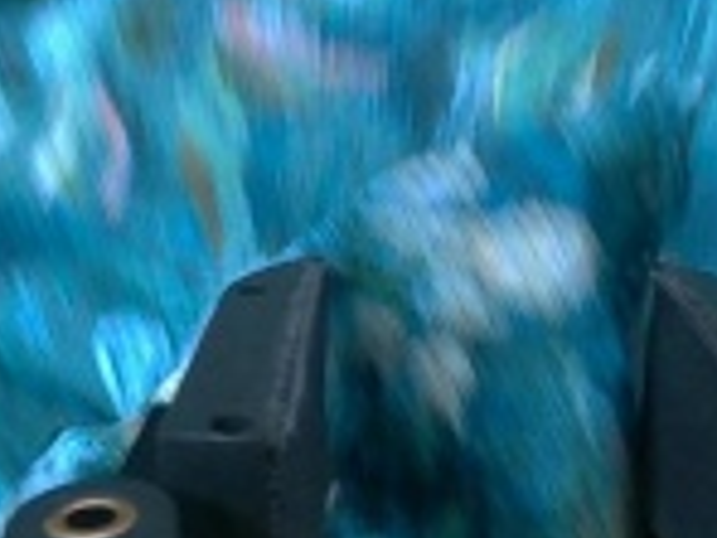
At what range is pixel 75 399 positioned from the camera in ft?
0.536

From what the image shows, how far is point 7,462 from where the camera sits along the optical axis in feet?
0.515

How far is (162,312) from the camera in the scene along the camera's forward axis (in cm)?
16.8

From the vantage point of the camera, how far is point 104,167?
7.07 inches

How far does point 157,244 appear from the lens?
173mm

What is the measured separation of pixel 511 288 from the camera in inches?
4.35
